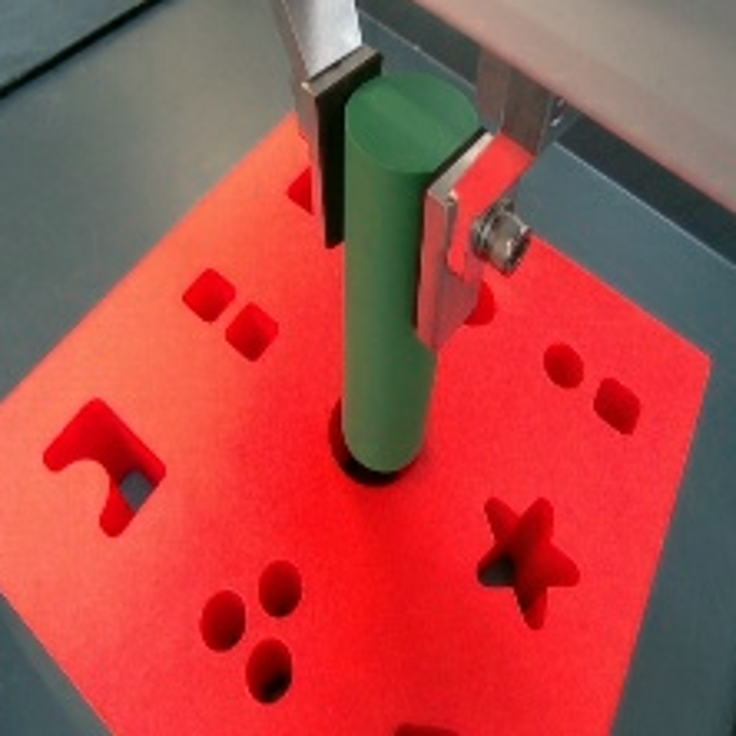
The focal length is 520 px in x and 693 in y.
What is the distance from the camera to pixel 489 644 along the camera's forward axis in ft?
0.572

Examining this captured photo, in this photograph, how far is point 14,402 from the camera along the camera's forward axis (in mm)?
200

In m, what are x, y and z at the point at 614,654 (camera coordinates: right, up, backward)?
(0.085, -0.074, -0.176)

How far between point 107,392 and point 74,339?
0.087 feet

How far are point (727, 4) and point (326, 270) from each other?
0.193m

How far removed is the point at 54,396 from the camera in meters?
0.202

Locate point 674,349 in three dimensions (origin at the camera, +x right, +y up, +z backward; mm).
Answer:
(140, 6, -233)

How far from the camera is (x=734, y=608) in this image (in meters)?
0.236

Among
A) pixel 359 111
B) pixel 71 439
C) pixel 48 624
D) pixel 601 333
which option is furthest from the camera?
pixel 601 333

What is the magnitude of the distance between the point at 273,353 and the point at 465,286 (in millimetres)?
107

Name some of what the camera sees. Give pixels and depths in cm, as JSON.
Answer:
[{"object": "peg", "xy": [396, 273], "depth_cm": 13.3}, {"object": "board", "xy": [154, 372], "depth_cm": 20.9}]

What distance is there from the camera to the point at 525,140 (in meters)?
0.103

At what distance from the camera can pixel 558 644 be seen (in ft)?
0.578

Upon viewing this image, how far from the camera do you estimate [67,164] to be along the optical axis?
0.325 metres

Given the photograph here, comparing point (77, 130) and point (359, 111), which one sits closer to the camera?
point (359, 111)

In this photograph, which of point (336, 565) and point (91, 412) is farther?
point (91, 412)

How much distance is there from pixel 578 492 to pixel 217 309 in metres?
0.169

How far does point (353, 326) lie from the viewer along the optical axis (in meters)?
0.153
